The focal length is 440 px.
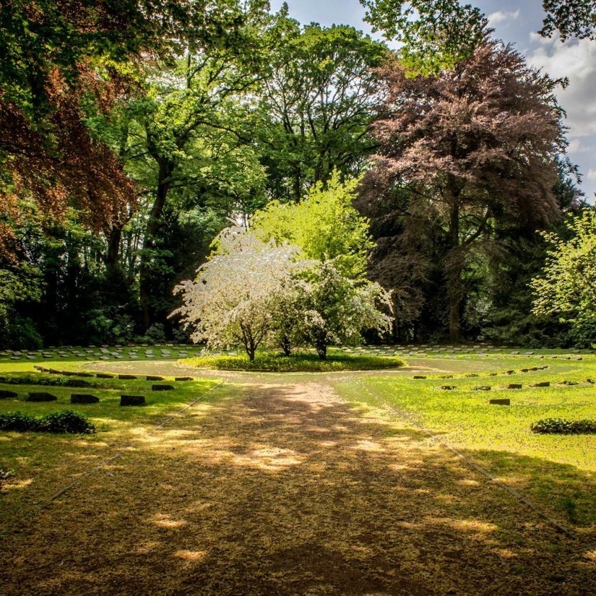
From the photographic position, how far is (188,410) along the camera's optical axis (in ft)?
22.1

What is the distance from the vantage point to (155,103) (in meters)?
20.7

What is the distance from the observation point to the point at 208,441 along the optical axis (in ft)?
16.6

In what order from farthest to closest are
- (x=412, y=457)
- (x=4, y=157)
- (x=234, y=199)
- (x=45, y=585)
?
(x=234, y=199) → (x=4, y=157) → (x=412, y=457) → (x=45, y=585)

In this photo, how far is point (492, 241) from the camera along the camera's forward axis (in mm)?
21016

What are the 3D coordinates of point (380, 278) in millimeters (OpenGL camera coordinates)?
(4202, 988, -22516)

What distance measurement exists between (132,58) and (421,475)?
871cm

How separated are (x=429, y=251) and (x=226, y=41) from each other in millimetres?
19043

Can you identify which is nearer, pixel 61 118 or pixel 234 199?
pixel 61 118

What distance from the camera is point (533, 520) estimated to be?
2990mm

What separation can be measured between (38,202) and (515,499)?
9.73 meters

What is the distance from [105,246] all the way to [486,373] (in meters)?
21.2

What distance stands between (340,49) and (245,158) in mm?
8089

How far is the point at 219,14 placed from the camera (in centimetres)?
703

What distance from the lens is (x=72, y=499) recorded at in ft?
10.9

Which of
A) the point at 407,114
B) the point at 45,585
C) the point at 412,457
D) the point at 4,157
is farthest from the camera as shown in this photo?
the point at 407,114

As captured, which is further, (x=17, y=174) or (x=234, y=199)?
(x=234, y=199)

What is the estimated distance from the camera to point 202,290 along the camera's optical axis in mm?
14156

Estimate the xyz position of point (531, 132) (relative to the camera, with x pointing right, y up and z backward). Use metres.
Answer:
(10.01, 7.11, -19.08)

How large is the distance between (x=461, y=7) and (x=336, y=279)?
852 centimetres

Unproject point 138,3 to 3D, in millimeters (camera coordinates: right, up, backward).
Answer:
(-2375, 4373, -6605)

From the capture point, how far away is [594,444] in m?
4.71

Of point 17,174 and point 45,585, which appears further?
point 17,174
